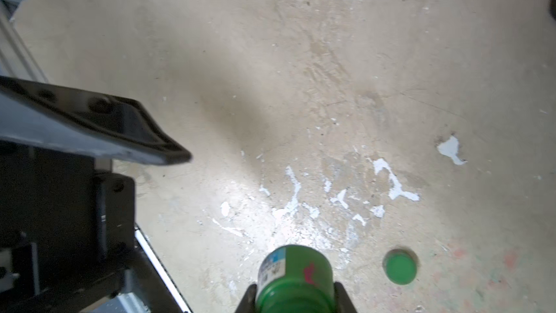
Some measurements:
**Question:** Approaching the paint jar to sweep it over to the green lid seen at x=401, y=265: come at it from the right or left, in camera terms?
**Answer:** left

**Question:** From the camera's view, a person staring at the paint jar hears 'look at the green lid'. Which way do they turn, left or right?
**Answer:** right

**Question:** Is it correct to say that the green lid sits farther from the camera than the paint jar?
**Answer:** yes

